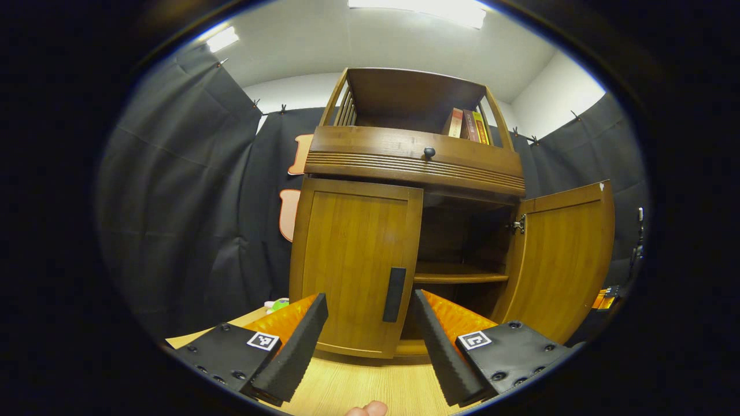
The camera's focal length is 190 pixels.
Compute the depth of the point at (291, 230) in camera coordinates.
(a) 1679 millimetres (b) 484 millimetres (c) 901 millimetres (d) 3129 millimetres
c
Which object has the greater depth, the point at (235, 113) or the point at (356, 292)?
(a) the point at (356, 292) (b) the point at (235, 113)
b
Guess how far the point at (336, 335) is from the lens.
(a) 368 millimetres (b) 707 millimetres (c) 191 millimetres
a
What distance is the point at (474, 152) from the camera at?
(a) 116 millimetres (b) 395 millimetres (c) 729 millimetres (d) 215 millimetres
b
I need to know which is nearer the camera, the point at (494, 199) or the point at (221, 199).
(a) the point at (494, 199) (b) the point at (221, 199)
a
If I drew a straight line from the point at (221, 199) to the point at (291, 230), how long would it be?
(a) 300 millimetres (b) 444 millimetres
b
